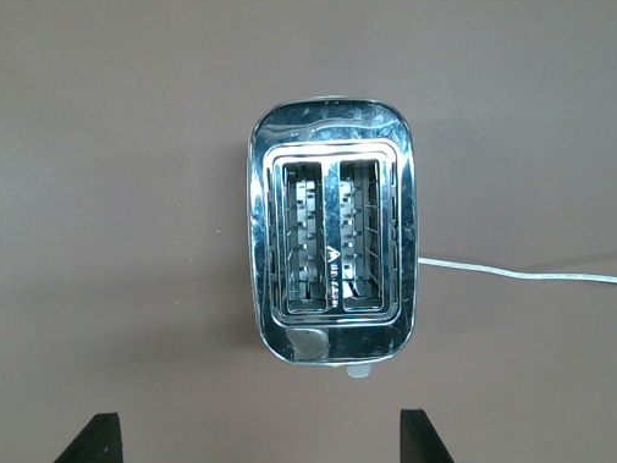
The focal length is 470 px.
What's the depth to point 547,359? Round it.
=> Around 63 centimetres
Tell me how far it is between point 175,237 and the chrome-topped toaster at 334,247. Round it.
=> Around 27 centimetres
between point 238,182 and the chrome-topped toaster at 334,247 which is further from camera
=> Point 238,182
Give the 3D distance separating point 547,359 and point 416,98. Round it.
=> Around 38 centimetres
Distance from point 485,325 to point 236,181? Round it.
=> Around 38 centimetres
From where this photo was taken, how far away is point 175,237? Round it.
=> Around 62 centimetres
